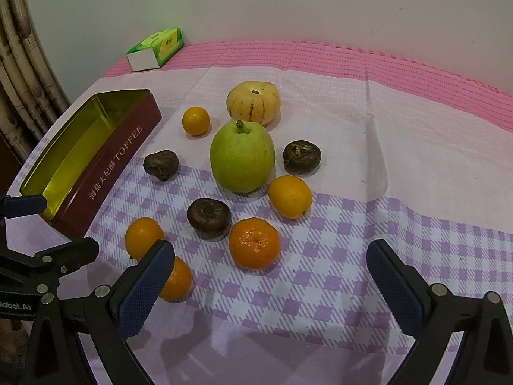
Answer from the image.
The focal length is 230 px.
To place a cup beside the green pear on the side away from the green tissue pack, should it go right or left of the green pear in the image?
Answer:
right
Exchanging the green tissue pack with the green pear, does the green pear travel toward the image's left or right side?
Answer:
left
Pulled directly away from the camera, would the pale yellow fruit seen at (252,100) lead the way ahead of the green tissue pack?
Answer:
no
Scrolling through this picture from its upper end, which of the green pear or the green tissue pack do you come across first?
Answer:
the green tissue pack
